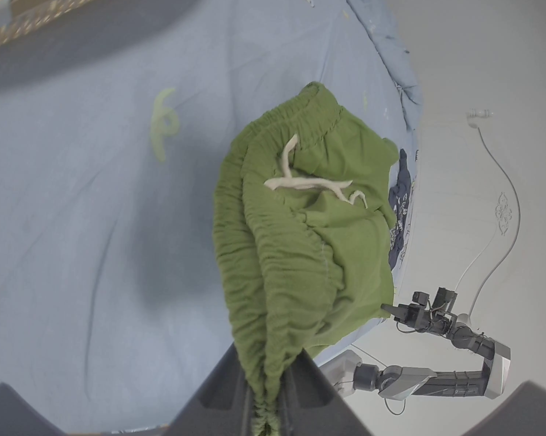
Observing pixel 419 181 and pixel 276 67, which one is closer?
pixel 276 67

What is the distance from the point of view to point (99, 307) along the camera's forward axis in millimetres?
87

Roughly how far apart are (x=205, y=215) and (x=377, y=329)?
966 mm

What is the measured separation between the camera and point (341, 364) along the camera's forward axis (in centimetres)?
43.1

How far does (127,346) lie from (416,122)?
120.5cm

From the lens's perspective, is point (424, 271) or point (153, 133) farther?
point (424, 271)

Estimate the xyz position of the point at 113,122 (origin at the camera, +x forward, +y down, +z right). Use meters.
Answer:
(0.091, -0.064, -0.099)

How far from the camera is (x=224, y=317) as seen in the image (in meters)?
0.161

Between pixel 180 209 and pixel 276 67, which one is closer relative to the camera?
pixel 180 209

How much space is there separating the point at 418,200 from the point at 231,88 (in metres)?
1.191

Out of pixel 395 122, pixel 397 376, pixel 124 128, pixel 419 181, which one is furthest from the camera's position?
pixel 419 181

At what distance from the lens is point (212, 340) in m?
0.152

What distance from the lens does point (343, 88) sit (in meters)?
0.288

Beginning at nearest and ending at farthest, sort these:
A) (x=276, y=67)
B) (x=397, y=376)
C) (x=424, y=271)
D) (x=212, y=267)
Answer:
(x=212, y=267), (x=276, y=67), (x=397, y=376), (x=424, y=271)

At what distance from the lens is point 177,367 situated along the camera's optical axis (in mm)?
125

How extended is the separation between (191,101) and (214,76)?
34 millimetres

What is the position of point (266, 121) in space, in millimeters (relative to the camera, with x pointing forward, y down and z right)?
(135, -72, -4)

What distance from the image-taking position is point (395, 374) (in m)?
0.352

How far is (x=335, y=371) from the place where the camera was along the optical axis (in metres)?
0.407

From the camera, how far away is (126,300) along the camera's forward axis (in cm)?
10.1

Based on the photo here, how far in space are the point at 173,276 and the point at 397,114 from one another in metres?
0.890

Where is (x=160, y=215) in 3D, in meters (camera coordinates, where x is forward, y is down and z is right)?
(0.119, -0.003, -0.078)

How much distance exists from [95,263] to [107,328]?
4.8 centimetres
